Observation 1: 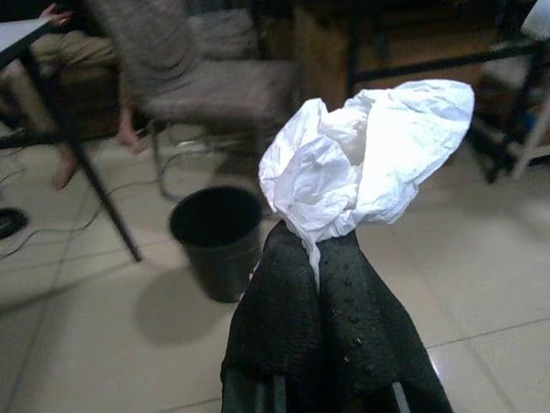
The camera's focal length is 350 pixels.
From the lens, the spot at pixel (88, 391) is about 84 cm away.
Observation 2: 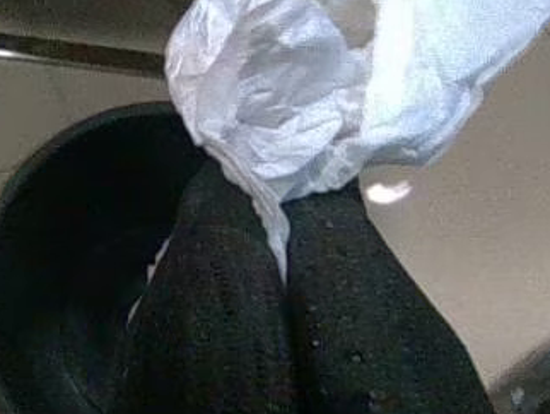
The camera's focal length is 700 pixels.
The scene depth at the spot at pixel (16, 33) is 73 cm.
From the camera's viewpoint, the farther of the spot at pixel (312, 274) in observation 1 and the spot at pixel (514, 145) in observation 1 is the spot at pixel (514, 145) in observation 1.
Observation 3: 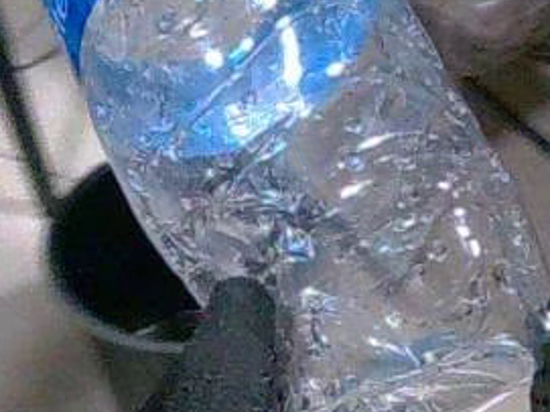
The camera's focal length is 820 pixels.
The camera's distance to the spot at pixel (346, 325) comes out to 10 cm.
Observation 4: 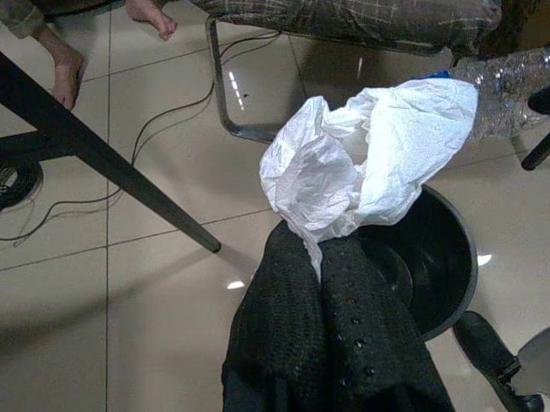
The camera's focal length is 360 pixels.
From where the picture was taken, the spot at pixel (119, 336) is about 75 cm away.
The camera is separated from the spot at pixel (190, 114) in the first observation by 103 cm.
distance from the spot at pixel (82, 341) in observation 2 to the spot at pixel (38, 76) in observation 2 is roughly 30 cm
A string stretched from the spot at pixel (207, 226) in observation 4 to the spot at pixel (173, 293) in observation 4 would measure 16 cm.
